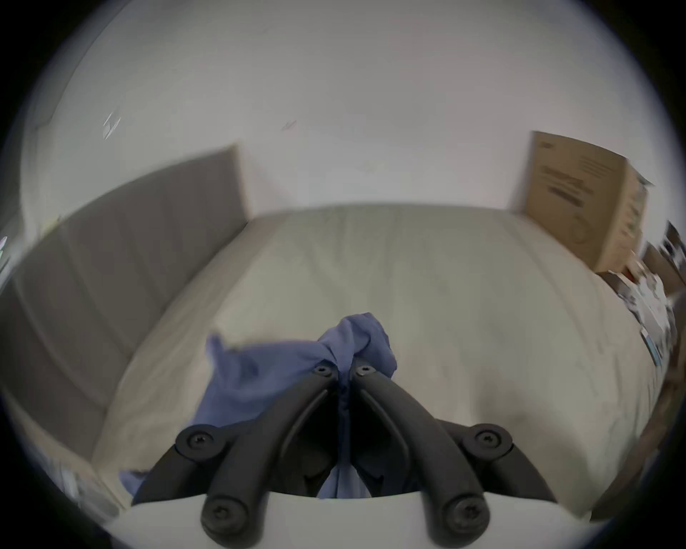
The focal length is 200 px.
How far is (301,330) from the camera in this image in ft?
1.21

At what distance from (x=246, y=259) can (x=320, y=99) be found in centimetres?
74.1

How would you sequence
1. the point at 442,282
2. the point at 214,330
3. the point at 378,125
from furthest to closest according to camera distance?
the point at 378,125
the point at 442,282
the point at 214,330

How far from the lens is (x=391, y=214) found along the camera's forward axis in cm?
83.2

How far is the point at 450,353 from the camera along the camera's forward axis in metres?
0.29

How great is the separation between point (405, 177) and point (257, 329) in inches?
34.36

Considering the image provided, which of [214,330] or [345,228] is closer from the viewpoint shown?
[214,330]

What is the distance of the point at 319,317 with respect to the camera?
1.287 ft

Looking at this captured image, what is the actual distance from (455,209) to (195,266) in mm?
1131

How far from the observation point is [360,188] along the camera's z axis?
0.90 meters

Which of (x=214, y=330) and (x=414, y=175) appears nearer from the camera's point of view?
(x=214, y=330)

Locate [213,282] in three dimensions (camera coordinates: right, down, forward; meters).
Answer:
(-0.383, 0.022, 0.524)

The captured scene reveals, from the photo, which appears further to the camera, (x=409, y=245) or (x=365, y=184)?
(x=365, y=184)

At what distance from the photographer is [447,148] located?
74.5 centimetres

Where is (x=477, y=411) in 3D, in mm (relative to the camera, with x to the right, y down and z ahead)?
(193, 196, 206)

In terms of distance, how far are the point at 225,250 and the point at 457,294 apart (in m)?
0.79

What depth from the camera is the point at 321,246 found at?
2.072 feet

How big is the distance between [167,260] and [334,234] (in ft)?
1.80

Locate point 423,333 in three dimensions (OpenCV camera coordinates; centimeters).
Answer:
(14.3, 10.5, 33.7)

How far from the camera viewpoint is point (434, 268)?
1.614 ft

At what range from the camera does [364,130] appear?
0.74 metres

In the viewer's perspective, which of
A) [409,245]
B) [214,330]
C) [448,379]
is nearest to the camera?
[448,379]

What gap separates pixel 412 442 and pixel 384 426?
0.047ft
